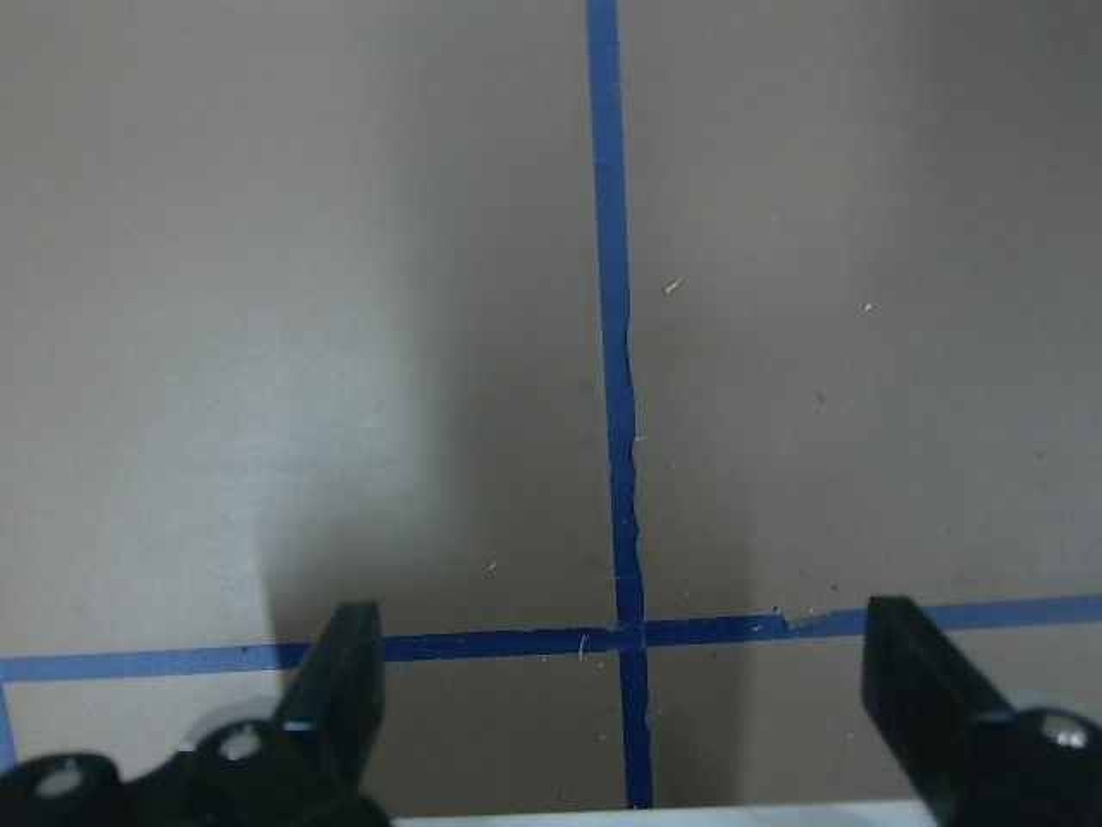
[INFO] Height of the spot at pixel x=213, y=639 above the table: 0.0 cm.
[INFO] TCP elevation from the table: 12.3 cm.
